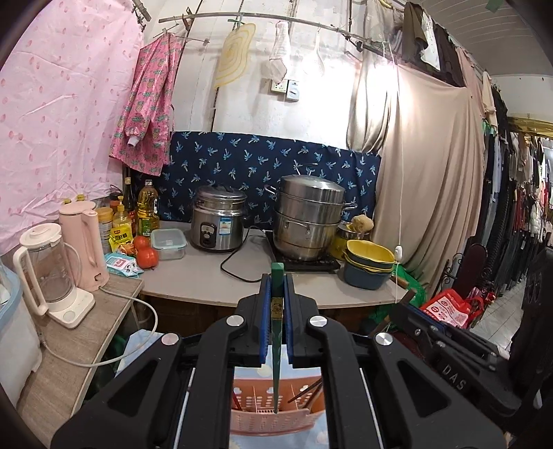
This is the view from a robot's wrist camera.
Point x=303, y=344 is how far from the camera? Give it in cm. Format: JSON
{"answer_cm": 6.8}

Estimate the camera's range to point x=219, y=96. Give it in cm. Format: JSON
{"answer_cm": 101.2}

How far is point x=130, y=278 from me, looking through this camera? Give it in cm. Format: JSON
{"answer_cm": 54.7}

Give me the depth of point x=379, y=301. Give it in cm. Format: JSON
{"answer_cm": 71.1}

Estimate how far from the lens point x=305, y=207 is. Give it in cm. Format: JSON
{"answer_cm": 78.1}

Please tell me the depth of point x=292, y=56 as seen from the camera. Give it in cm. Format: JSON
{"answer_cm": 98.1}

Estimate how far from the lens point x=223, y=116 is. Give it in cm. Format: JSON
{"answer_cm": 105.3}

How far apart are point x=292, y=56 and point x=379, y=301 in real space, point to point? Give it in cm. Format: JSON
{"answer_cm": 136.2}

